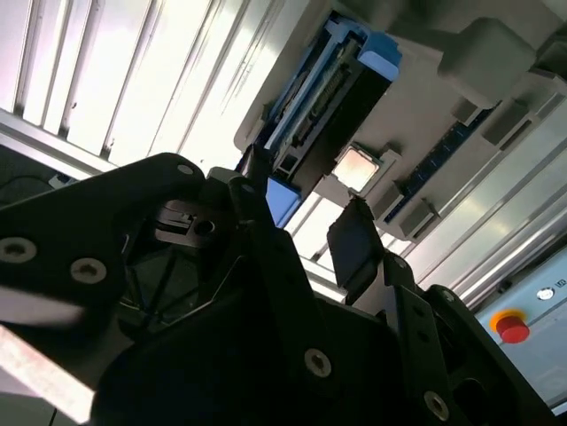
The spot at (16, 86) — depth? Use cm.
That's 30.4 cm.
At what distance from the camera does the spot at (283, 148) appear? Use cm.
About 16.6 cm from the camera.
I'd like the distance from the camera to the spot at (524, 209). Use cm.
Its depth is about 35.3 cm.
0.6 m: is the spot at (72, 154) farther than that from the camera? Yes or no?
no
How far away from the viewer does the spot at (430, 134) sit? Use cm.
Close to 30.5 cm.
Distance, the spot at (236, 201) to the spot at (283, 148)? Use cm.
I'd say 6.8 cm.
